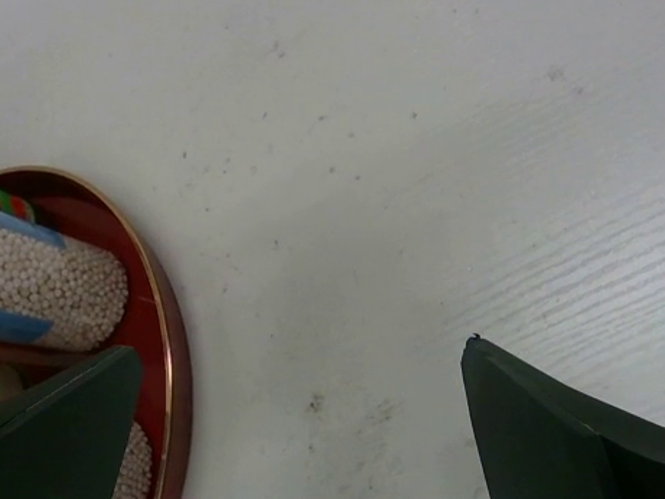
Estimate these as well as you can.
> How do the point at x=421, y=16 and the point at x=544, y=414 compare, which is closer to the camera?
The point at x=544, y=414.
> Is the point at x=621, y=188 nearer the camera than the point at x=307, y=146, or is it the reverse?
The point at x=621, y=188.
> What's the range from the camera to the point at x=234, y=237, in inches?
11.3 inches.
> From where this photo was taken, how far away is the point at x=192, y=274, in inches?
11.5 inches.
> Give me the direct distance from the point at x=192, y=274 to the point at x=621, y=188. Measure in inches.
7.8 inches.
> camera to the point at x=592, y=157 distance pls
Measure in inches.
8.8 inches.
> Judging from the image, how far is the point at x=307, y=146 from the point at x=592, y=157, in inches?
5.1 inches.
